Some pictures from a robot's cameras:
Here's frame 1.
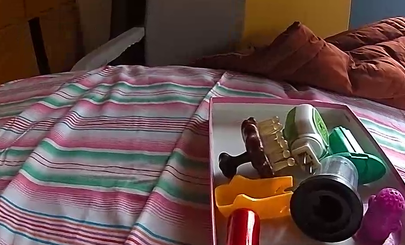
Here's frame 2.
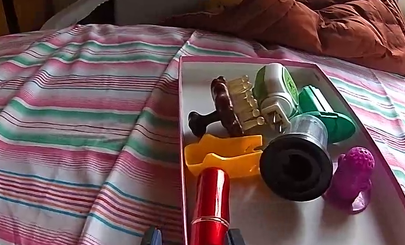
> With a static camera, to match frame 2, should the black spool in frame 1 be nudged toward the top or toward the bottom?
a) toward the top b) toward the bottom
a)
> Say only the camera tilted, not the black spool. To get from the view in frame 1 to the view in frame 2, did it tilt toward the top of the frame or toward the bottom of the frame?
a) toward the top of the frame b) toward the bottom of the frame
b)
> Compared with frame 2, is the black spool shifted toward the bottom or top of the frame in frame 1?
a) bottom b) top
a)
